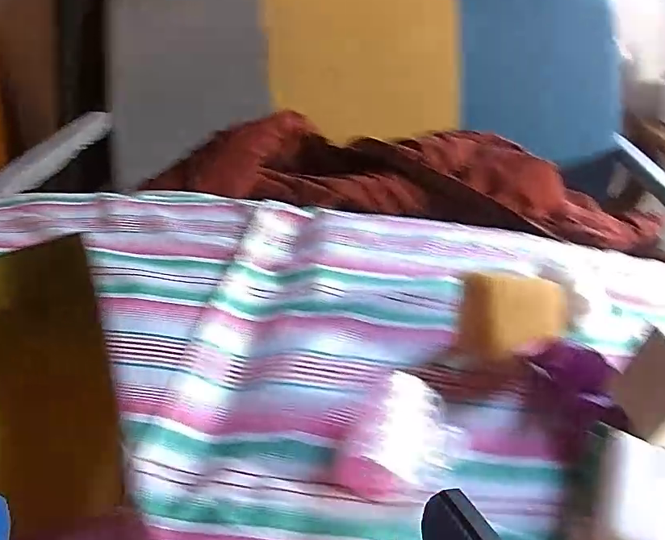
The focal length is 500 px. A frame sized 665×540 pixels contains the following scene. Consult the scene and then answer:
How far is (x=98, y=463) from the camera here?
24.4cm

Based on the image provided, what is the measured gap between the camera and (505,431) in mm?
289

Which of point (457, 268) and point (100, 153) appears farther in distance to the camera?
point (100, 153)

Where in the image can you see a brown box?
(662, 383)

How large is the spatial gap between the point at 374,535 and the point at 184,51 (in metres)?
1.019

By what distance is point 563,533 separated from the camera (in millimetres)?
227

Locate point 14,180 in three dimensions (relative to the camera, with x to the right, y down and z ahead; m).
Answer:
(-0.528, -0.173, 0.716)

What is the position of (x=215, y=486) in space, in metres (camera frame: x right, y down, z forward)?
(-0.059, 0.115, 0.240)

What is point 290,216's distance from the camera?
51.7 cm

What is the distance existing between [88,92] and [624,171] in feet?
4.132

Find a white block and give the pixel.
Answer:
(662, 508)

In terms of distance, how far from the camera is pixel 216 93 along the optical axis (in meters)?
0.997

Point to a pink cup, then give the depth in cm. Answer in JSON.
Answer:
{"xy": [387, 443], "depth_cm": 23.4}

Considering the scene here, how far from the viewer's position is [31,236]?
480 mm

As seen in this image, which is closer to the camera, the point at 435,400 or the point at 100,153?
the point at 435,400

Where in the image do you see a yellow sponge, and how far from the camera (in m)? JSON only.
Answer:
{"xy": [512, 314], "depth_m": 0.316}

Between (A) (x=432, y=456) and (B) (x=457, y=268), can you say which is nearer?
(A) (x=432, y=456)

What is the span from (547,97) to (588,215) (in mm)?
436

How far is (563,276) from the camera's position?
1.284 feet

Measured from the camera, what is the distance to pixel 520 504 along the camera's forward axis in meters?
0.242

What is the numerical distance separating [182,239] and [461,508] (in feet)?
1.347
